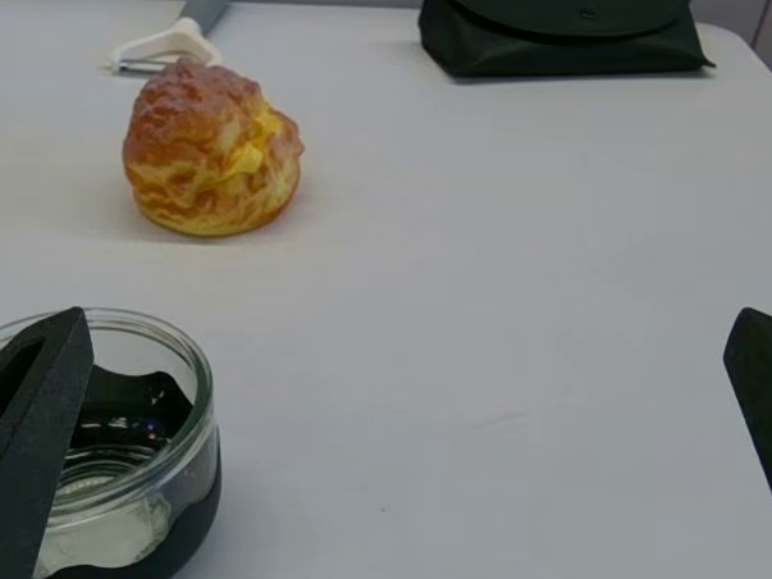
**Question:** Is the width of the round orange puff bun smaller than 200 mm? Answer in JSON.
**Answer:** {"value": true}

**Question:** can you tell me if the peeler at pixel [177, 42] is down or up from the round orange puff bun in the picture? Answer in JSON.
**Answer:** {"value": "up"}

